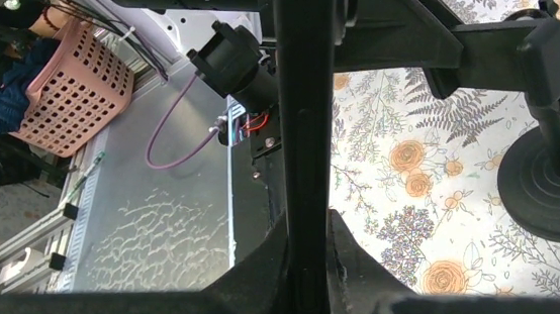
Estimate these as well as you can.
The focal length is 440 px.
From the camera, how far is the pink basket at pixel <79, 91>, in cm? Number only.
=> 88.2
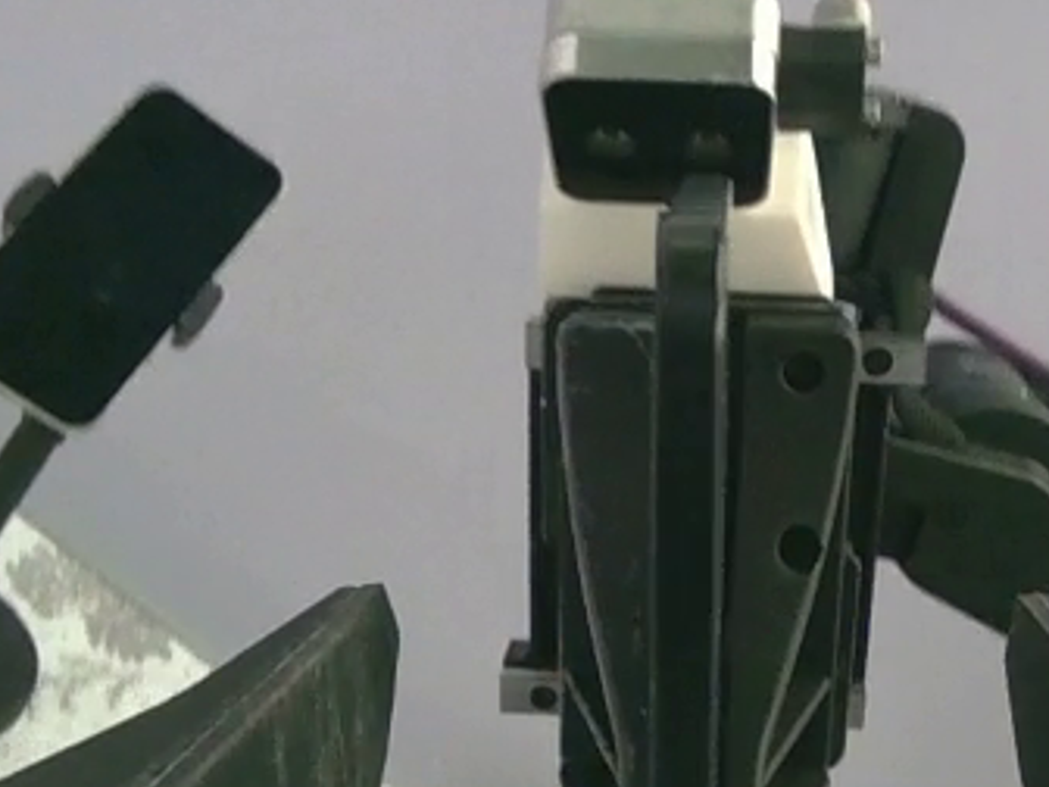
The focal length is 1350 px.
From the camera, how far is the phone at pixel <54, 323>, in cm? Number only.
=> 51.7
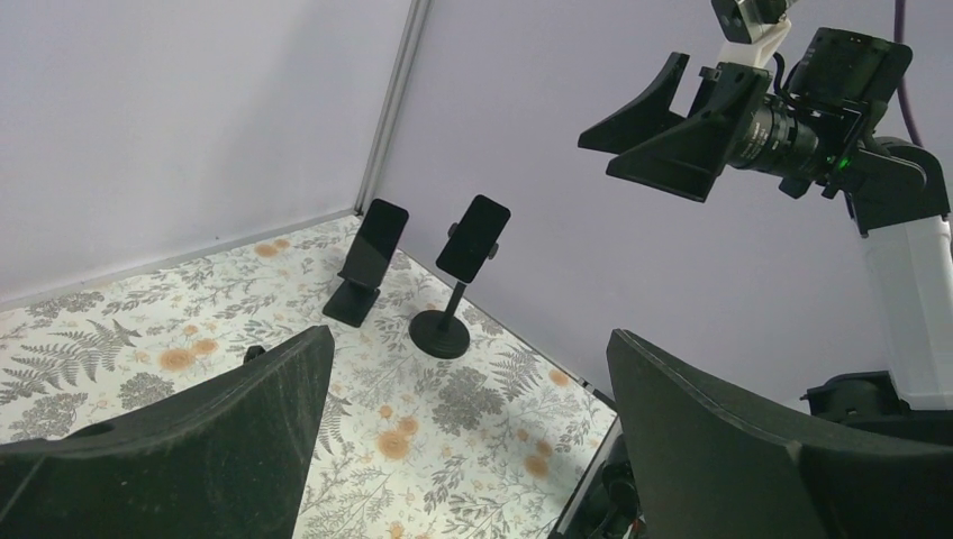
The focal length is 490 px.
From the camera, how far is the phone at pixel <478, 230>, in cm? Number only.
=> 79.7
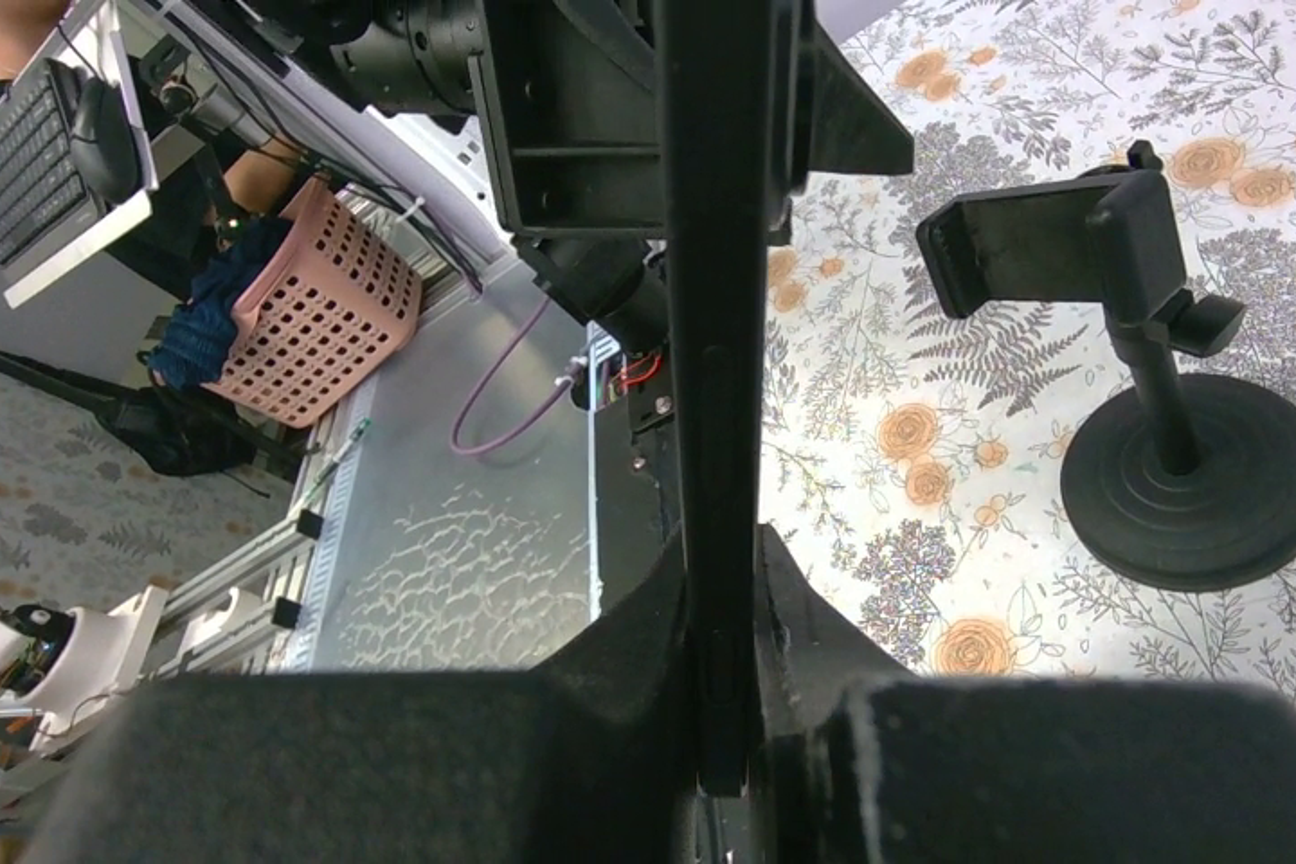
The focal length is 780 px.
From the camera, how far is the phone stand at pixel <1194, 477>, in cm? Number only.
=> 36.3
